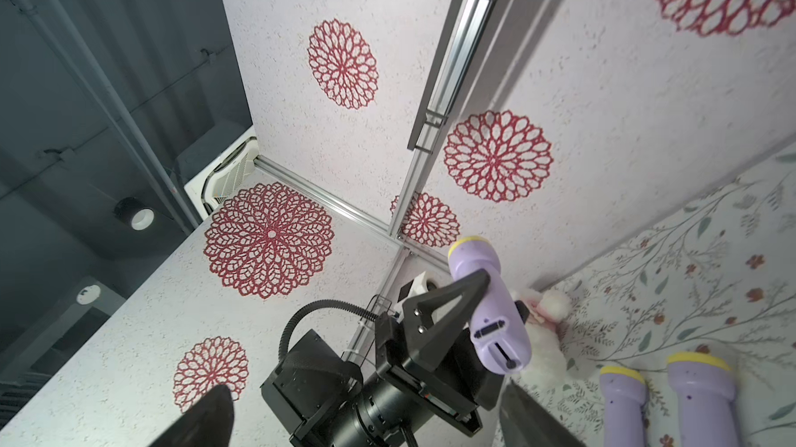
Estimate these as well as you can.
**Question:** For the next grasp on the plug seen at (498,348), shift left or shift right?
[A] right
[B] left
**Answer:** [A] right

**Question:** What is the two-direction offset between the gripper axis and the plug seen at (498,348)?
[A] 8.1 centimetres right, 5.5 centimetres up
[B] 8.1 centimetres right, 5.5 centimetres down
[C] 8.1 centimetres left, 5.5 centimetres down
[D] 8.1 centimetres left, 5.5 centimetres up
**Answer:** [B] 8.1 centimetres right, 5.5 centimetres down

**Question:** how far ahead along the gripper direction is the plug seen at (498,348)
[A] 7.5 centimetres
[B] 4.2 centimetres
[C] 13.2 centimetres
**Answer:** [A] 7.5 centimetres

